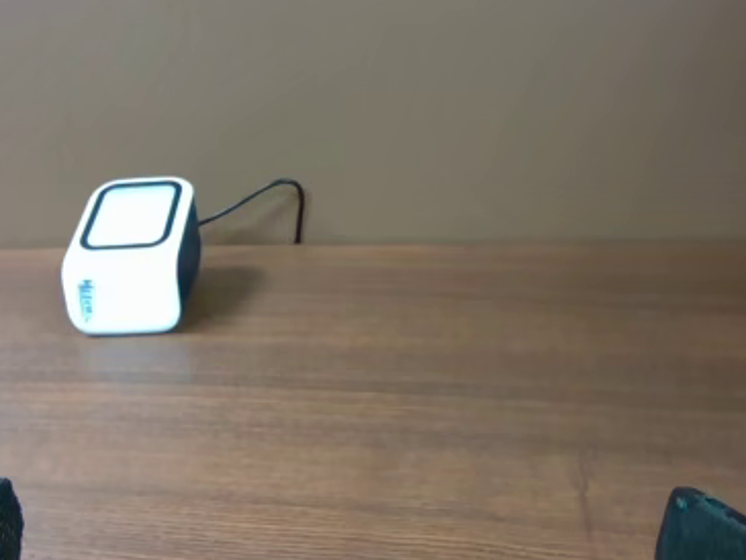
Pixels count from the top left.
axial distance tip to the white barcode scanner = 370 mm.
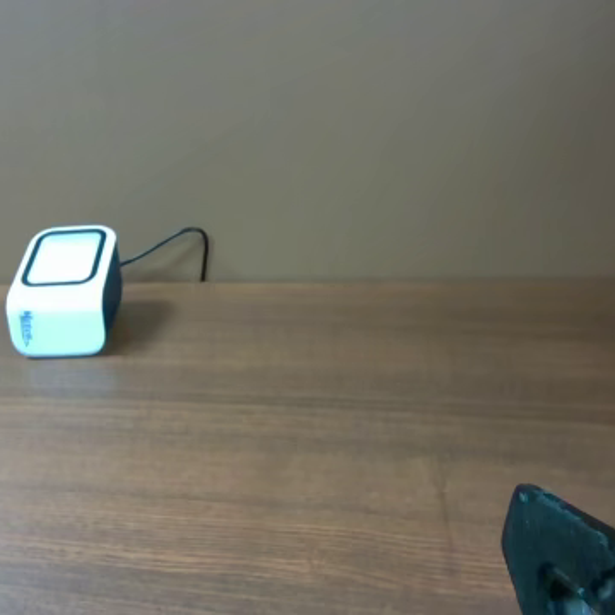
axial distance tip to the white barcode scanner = 382 mm.
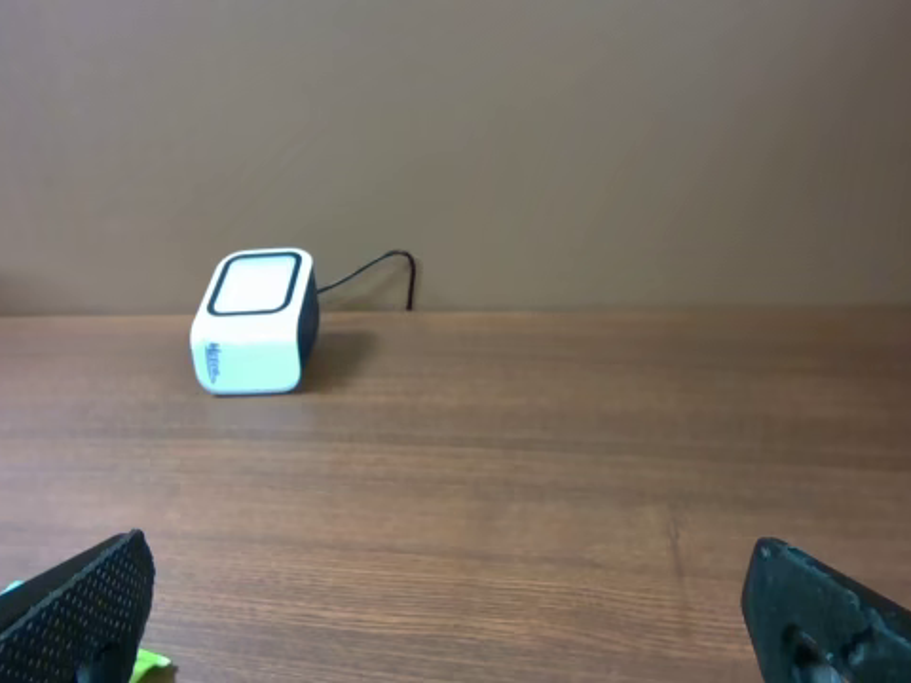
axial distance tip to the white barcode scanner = 384 mm.
